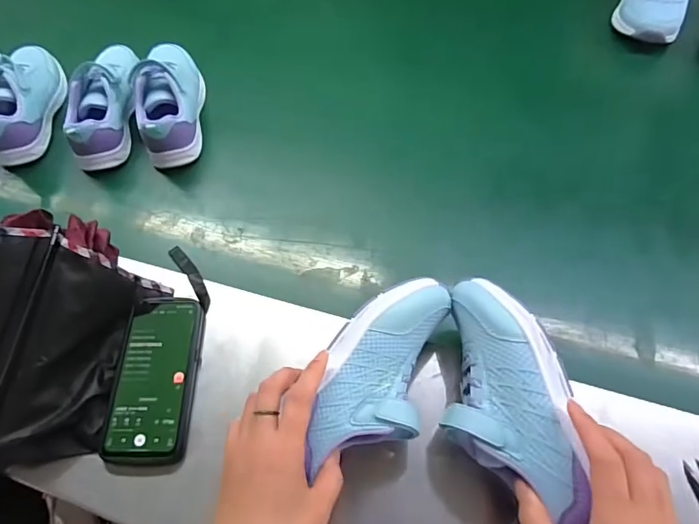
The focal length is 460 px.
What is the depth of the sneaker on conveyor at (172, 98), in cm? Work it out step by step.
Edge pixels: (164, 43), (177, 167)
Physical size across the view ≈ 18.0 cm
Size in the image = √((177 − 164)² + (167 − 43)²) = 125 px
Depth = focal length × physical size / size in the image = 460 × 18.0 / 125 = 66.2 cm
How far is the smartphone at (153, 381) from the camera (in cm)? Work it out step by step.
Edge pixels: (173, 298), (139, 465)
Physical size across the view ≈ 17.2 cm
Size in the image = √((173 − 139)² + (465 − 298)²) = 170 px
Depth = focal length × physical size / size in the image = 460 × 17.2 / 170 = 46.5 cm
